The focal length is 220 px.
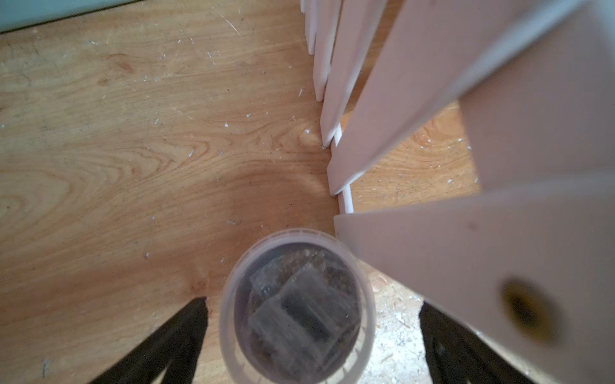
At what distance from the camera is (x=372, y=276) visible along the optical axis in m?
0.158

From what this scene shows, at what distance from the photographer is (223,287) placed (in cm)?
15.2

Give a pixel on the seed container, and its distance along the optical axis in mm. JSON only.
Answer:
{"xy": [298, 309], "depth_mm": 97}

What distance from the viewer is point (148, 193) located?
0.159m

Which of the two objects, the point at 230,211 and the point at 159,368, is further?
the point at 230,211

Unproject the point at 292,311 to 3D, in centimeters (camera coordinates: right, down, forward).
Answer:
(-0.8, 5.3, 9.6)

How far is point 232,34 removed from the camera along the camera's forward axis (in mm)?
181

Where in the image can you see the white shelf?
(432, 249)

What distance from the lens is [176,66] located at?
0.572 feet

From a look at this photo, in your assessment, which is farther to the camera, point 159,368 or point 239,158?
point 239,158

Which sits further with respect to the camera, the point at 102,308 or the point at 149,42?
the point at 149,42

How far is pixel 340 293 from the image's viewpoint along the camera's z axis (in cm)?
9.9

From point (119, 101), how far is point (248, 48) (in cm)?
10.8

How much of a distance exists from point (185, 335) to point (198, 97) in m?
0.155

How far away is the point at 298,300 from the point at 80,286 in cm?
16.2

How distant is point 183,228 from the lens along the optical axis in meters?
0.157

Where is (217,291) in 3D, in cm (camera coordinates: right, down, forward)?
(-6.6, 7.0, 15.2)

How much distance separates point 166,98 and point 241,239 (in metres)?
0.121

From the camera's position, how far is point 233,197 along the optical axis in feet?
0.530
